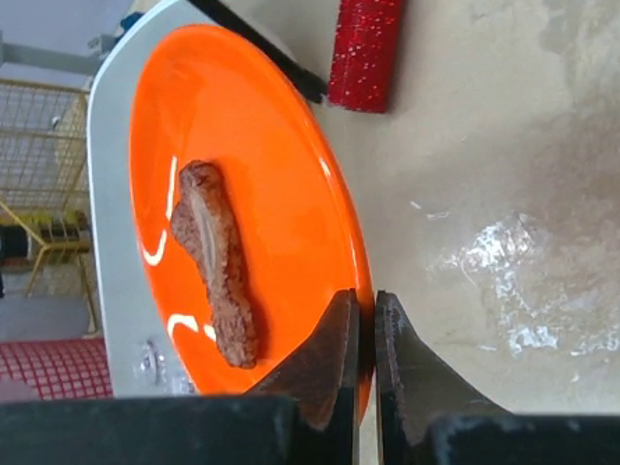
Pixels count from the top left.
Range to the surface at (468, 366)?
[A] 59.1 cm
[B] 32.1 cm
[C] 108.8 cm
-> [B] 32.1 cm
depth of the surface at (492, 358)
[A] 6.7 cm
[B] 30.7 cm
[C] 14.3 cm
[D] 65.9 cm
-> [B] 30.7 cm
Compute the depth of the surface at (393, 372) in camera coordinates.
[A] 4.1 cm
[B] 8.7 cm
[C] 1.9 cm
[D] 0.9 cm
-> [B] 8.7 cm
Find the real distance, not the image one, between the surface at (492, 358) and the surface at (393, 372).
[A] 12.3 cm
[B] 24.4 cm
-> [B] 24.4 cm
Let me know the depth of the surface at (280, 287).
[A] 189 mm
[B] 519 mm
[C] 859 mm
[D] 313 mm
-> [A] 189 mm
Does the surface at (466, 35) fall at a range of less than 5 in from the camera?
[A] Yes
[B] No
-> [B] No
